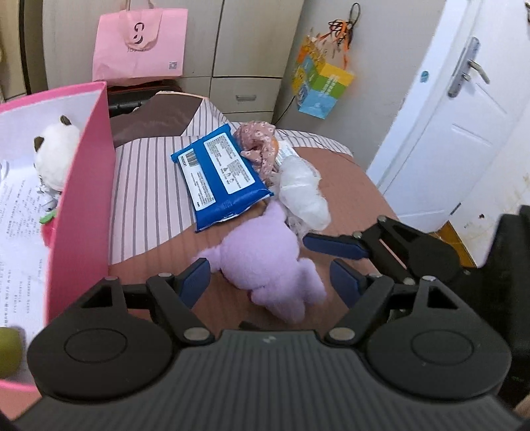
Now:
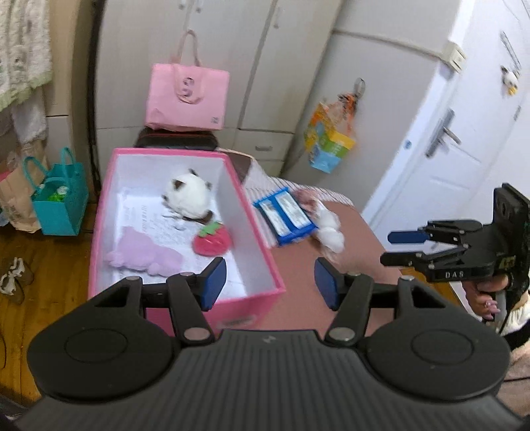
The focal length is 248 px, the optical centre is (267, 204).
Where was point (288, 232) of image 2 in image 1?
[211, 203]
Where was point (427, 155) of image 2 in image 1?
[450, 94]
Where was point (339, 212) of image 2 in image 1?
[324, 163]
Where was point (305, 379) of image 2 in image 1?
on the gripper
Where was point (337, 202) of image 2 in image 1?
[323, 148]
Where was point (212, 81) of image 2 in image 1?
[167, 21]
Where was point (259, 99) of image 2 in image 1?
[233, 39]
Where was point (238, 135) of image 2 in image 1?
[212, 84]
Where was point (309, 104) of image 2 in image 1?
[296, 41]
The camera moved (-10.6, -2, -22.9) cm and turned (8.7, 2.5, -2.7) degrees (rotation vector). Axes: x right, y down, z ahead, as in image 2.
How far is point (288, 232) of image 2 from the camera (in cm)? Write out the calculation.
Same point in image 1: (211, 203)
Lens distortion: small
With the camera's turn undone = (211, 203) rotated by (-8.7, -2.5, 2.7) degrees = (198, 238)
Shift in x = 198 − 288 = -90 px
Pixels from centre = 198 − 267 = -69 px
Depth = (focal length × move right − pixels from centre × move ahead) / shift = (248 × (-10.6) − (-69) × (-22.9)) / (-90) = (-2628.8 − 1580.1) / (-90) = -4208.9 / (-90) = 46.8 cm
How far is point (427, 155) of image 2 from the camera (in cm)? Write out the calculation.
Same point in image 1: (450, 94)
Lens distortion: too large to triangulate
Estimated depth ≈ 82.8 cm
